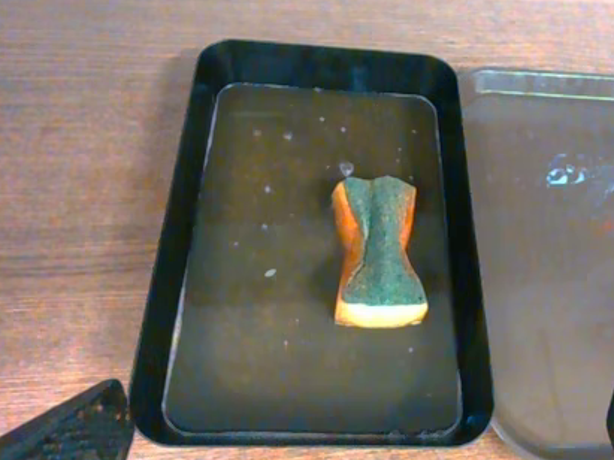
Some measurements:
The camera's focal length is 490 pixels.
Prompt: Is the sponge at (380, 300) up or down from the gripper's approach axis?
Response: Down.

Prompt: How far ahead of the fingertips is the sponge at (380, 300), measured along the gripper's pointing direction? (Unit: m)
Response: About 0.167 m.

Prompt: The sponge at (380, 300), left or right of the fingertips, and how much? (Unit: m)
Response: Right 0.004 m.

